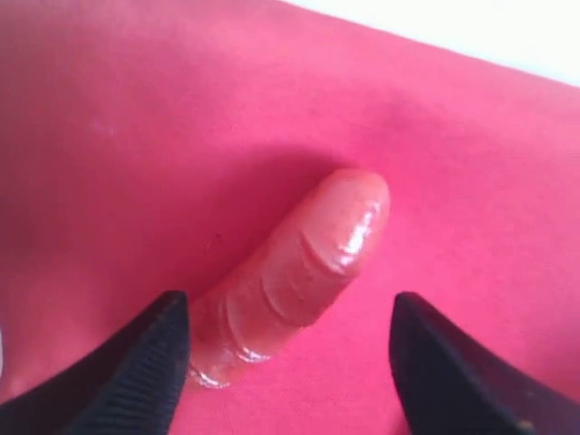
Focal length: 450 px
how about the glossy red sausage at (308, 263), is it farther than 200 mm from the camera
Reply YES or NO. NO
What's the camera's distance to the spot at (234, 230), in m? I'd estimate 0.138 m.
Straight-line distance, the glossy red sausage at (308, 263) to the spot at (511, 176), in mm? Somewhere around 65 mm.
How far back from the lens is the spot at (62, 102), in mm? I'd estimate 127 mm.
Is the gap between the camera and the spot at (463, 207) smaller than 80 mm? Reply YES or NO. NO
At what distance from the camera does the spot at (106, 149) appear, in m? I'd say 0.131 m.
